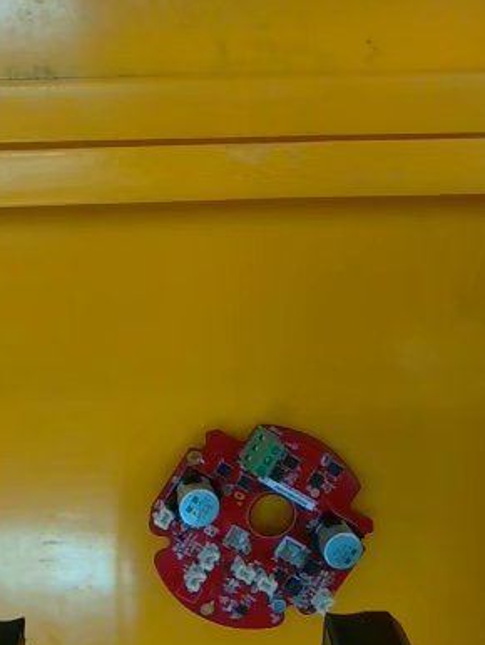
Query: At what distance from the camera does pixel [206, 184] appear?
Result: 17.8 cm.
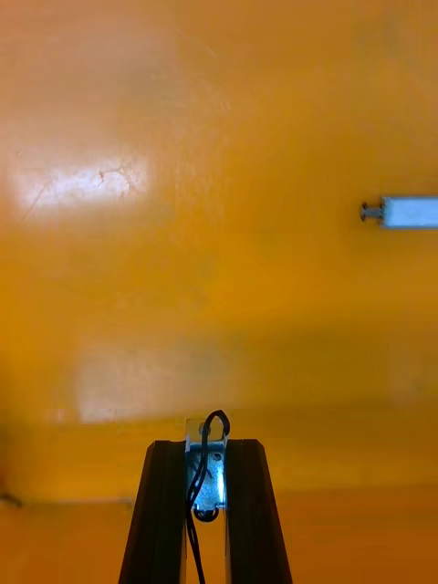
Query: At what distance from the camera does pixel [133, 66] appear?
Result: 12.8 cm.
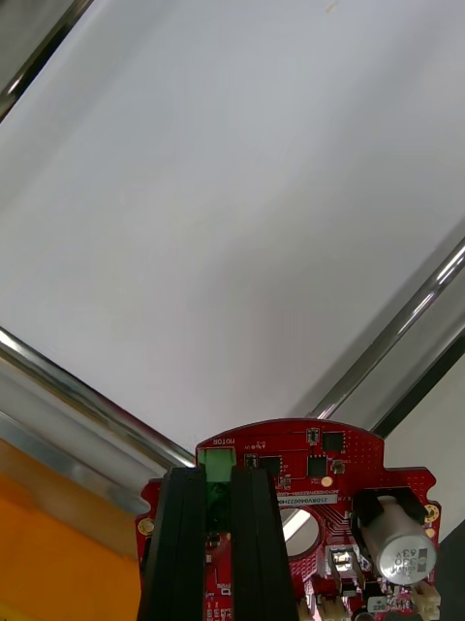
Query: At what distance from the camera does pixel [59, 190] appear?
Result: 17.4 cm.
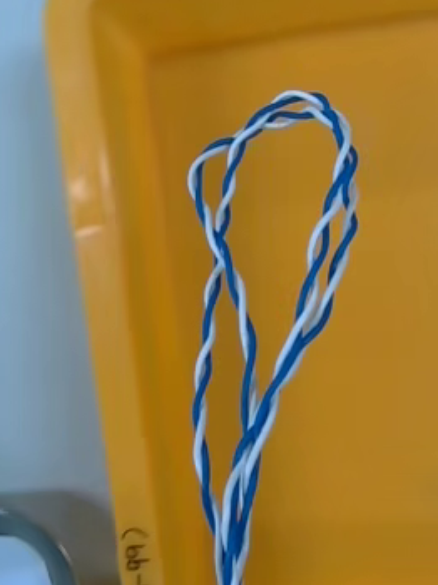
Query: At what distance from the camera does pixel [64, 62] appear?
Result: 22.8 cm.
